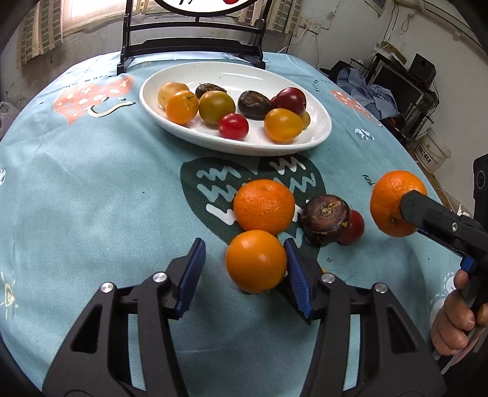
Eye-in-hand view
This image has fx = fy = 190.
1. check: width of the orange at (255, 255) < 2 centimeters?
no
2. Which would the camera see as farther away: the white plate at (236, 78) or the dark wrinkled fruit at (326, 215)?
the white plate
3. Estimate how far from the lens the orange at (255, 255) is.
9.7 centimeters
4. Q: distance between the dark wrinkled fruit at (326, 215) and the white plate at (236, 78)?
28.8 centimeters
